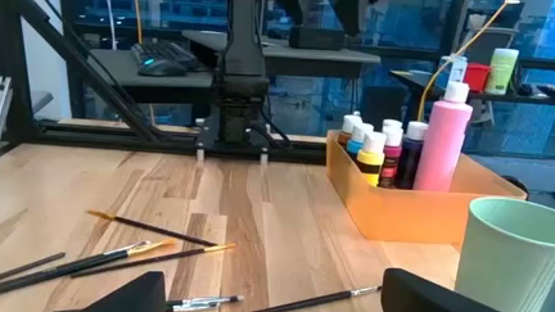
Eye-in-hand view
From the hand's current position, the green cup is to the right.
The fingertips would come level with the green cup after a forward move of 6 inches.
